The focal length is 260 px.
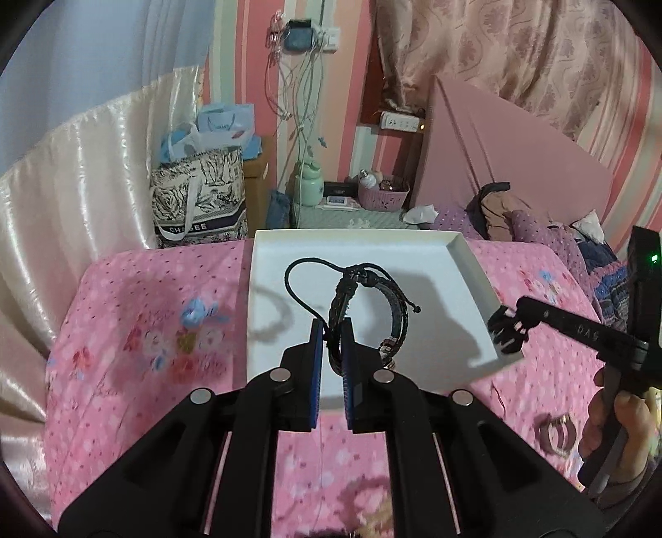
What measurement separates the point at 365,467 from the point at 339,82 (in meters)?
0.965

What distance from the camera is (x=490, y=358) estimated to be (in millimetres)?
276

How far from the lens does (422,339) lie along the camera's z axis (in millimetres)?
290

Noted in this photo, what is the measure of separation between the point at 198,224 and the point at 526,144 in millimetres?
1324

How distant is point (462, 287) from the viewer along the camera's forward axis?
355 millimetres

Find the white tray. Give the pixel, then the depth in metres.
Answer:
[467, 265], 0.369 metres

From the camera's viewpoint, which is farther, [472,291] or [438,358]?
[472,291]

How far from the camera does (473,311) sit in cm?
32.6

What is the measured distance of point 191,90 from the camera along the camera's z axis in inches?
24.52

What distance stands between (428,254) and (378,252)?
0.288ft

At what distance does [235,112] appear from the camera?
687 mm

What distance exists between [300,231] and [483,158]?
910 millimetres

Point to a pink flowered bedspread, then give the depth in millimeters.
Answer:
(145,314), 255 millimeters

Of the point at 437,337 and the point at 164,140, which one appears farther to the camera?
the point at 164,140

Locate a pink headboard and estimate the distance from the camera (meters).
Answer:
(496, 137), 0.795 meters

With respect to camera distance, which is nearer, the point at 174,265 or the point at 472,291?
the point at 174,265

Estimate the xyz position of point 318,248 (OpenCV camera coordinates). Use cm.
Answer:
(-1.7, -2.3, 37.0)

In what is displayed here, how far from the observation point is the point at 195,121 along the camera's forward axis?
0.700 meters

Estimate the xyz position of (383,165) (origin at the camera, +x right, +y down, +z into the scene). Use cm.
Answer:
(21.9, -40.6, 98.5)

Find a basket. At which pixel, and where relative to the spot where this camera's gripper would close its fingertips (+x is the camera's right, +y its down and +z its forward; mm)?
(382,194), offset (194, -295, 786)

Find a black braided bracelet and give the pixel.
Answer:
(360, 298)

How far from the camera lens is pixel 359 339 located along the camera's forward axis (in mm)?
285
